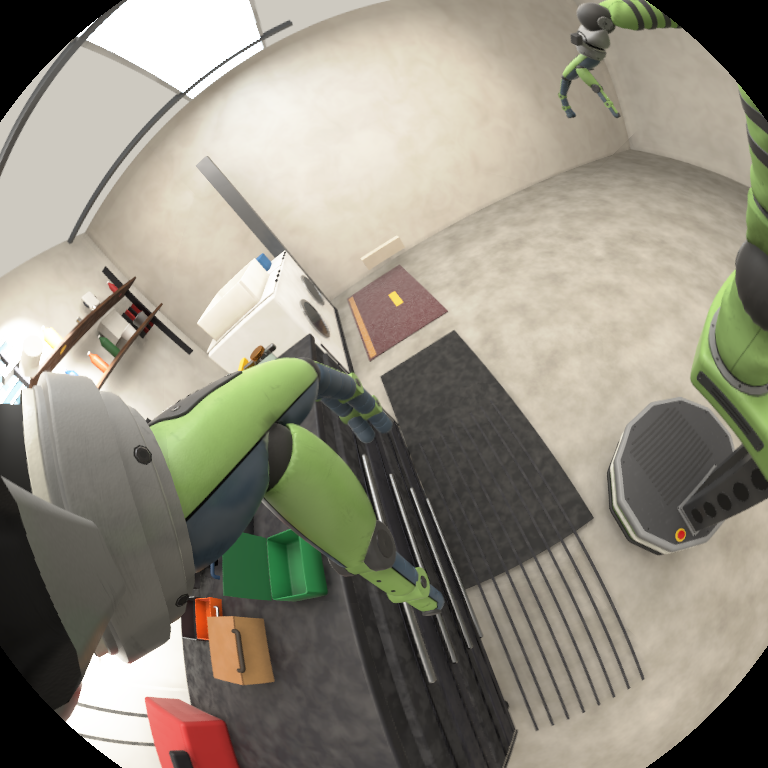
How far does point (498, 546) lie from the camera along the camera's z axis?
103.4 cm

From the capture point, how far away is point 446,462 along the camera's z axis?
1434mm

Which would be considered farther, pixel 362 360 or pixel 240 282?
pixel 362 360

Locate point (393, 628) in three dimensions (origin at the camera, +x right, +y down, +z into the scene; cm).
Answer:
(1.9, 49.7, 41.7)

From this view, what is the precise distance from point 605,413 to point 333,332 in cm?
224.5

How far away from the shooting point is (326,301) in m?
3.068

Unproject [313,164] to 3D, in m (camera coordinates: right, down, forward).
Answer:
(-0.788, -2.453, 2.390)

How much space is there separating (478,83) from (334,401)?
14.264ft

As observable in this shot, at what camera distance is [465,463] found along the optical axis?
137.3 cm

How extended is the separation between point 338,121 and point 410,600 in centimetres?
364.4

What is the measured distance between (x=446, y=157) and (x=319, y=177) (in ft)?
5.177

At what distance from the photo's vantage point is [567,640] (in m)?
0.612

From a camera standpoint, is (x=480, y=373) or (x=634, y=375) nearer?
(x=634, y=375)

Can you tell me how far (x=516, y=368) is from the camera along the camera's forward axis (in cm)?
156.1

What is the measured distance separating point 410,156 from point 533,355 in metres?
2.784

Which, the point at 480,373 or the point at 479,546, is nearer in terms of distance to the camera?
the point at 479,546

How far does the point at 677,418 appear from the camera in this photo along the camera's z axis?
0.675m

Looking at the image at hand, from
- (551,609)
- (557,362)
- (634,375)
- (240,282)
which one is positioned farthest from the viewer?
(240,282)

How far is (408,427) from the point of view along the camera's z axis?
1704mm

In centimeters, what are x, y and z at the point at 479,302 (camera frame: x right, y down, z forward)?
(75.8, -64.7, 207.3)

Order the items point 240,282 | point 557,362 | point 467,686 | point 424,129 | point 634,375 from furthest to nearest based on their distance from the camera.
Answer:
point 424,129 → point 240,282 → point 557,362 → point 634,375 → point 467,686

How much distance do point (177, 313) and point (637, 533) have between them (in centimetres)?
464.7

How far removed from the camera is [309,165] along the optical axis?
2.386 m
